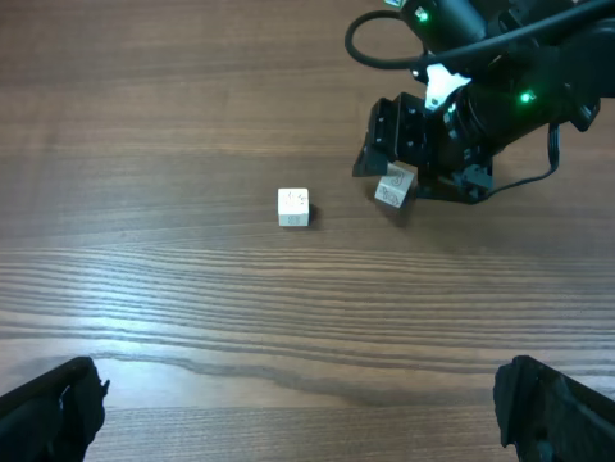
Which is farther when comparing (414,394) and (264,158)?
(264,158)

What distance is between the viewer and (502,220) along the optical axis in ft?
1.47

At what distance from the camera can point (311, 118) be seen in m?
0.51

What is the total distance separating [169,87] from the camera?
527 mm

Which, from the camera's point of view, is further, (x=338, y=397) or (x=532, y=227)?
(x=532, y=227)

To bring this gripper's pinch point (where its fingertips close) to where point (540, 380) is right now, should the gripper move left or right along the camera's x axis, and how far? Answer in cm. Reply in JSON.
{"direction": "right", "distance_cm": 4.8}

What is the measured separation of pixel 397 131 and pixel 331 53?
0.27m

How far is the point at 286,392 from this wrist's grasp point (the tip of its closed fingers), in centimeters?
29.4

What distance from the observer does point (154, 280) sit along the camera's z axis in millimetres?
411

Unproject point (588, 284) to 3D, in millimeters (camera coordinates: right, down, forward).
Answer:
(284, 54, 418)

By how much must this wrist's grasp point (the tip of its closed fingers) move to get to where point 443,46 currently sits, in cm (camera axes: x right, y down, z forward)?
(9.2, -15.6, 18.0)

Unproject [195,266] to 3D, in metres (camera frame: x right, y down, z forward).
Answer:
(-0.113, 0.036, 0.419)

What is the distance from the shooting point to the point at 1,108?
507 mm

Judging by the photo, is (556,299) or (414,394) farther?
(556,299)

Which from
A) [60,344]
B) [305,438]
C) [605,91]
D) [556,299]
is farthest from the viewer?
[556,299]

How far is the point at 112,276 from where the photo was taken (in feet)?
1.35

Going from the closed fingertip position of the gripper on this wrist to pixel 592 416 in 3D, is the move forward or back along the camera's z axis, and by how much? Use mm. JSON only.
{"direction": "back", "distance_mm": 28}

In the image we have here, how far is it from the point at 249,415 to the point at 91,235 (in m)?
0.24

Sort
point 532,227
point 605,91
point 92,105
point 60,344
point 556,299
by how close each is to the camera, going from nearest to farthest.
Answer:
point 605,91, point 60,344, point 556,299, point 532,227, point 92,105

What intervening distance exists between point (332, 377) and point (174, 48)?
0.47m

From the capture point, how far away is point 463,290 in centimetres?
41.3

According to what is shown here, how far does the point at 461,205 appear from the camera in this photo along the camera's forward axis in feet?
1.49

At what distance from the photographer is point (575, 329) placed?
0.40 metres

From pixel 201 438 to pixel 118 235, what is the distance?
8.59 inches

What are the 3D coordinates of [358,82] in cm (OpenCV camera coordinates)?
(6.5, -19.0, 53.5)

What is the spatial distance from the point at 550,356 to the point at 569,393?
0.37 m

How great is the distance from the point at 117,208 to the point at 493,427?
1.395ft
